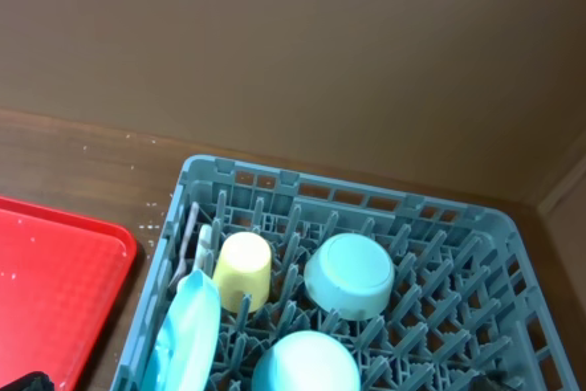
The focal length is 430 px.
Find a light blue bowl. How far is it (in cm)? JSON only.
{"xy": [306, 386], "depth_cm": 42.4}
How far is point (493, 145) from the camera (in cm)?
72.6
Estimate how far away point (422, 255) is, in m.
0.64
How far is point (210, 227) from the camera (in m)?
0.61
